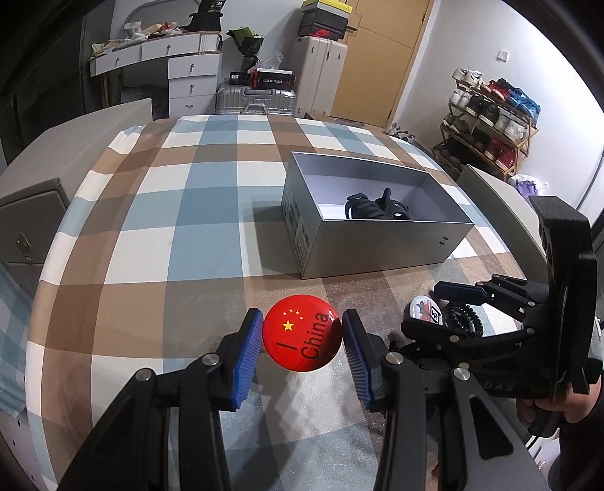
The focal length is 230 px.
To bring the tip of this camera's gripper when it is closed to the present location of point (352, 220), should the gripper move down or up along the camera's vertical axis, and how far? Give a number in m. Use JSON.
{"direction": "up", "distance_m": 0.060}

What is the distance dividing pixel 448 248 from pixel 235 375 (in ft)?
0.787

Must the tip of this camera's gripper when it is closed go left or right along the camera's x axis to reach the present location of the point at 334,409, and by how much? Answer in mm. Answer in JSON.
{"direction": "right", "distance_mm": 21}

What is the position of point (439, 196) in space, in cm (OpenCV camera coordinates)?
(16.5, -7.5, 23.8)

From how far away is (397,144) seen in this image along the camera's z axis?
49.7 centimetres

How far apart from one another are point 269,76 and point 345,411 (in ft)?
4.782

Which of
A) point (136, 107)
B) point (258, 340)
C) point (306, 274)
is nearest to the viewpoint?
point (258, 340)

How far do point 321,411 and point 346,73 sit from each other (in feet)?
7.708

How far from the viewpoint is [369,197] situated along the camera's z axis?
26.3 centimetres

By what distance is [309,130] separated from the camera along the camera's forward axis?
0.417 m

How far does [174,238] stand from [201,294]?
0.067 m

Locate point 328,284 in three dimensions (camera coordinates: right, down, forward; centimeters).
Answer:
(2.2, 2.2, 19.2)

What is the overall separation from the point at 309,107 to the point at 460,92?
43.70 inches

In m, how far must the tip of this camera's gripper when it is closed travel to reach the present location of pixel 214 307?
0.070

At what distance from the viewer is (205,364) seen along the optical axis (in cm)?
7.2

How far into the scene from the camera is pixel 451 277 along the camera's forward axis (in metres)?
0.229

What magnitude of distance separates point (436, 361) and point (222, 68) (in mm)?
2079

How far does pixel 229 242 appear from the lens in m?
0.199

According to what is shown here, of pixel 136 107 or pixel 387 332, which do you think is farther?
pixel 136 107

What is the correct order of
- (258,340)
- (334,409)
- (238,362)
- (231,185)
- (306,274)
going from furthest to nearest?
(231,185) > (306,274) > (334,409) > (258,340) > (238,362)

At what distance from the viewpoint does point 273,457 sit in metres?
0.101

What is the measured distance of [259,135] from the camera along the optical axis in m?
0.362

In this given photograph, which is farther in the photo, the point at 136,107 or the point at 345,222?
the point at 136,107

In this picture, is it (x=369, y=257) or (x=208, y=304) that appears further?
(x=369, y=257)

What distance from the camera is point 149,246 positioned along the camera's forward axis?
177 mm

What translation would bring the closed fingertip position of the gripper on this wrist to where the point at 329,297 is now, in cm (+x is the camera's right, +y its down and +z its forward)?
(2.2, -0.4, 5.4)

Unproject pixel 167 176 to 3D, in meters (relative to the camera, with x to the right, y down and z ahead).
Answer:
(-0.171, -0.104, 0.246)
